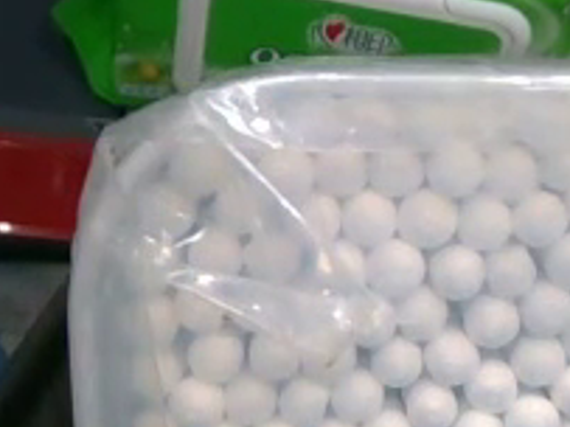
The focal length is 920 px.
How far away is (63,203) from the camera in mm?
358

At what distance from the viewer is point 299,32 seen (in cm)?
31.1

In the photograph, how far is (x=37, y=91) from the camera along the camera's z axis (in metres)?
0.366

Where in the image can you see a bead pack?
[456, 391]

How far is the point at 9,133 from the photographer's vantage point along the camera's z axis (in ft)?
1.154
